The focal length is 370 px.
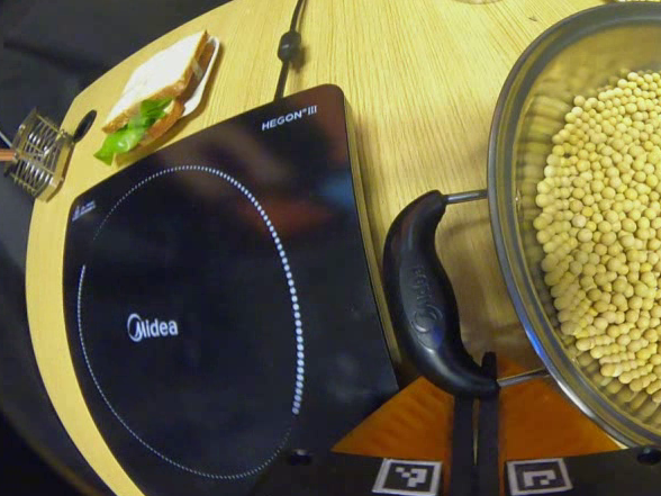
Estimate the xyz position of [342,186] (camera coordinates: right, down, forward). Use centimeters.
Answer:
(0.5, -3.2, 16.4)

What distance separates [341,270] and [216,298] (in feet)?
0.224

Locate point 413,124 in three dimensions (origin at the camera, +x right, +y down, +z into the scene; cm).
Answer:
(5.0, -9.1, 21.6)

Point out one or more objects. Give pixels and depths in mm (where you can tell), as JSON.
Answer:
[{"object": "sandwich plate", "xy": [156, 98]}, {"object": "black induction cooktop", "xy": [201, 306], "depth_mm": 175}, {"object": "wooden table", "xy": [404, 59], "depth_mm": 240}, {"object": "wire holder", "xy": [33, 154]}]

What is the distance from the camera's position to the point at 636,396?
0.108 metres

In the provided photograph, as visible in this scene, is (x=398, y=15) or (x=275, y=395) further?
(x=398, y=15)

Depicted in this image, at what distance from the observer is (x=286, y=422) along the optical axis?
141 millimetres

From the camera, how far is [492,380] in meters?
0.107

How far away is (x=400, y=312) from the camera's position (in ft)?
0.398

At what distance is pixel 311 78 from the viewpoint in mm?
268

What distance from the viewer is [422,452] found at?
8.5 cm

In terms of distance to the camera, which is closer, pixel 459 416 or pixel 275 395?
pixel 459 416

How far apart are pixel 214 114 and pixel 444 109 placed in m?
0.209

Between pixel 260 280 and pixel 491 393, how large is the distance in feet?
0.363

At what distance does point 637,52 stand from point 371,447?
0.256 metres

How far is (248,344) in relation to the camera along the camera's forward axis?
0.522ft

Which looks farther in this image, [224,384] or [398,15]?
[398,15]

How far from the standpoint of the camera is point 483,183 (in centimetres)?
18.6
